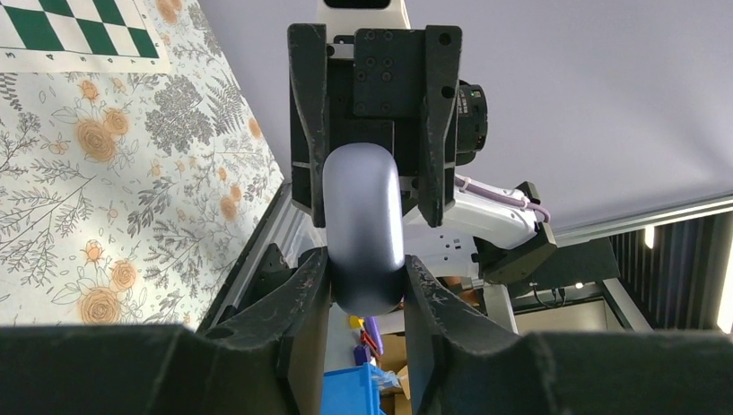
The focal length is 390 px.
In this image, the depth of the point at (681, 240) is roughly 3347 millimeters.
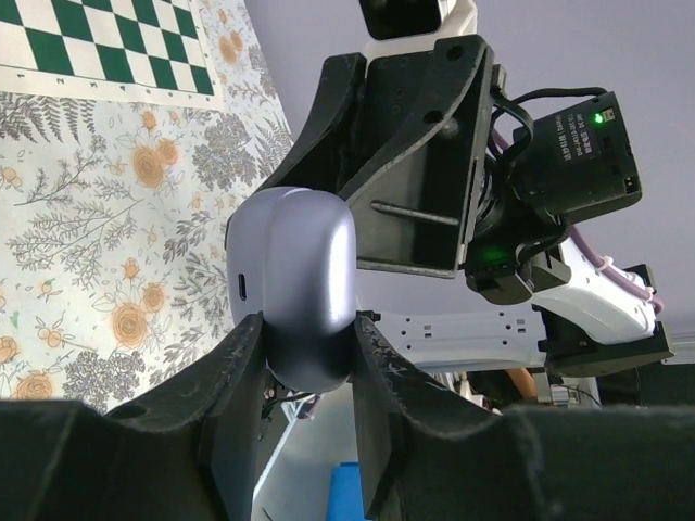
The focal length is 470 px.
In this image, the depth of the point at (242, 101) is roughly 689 millimeters.
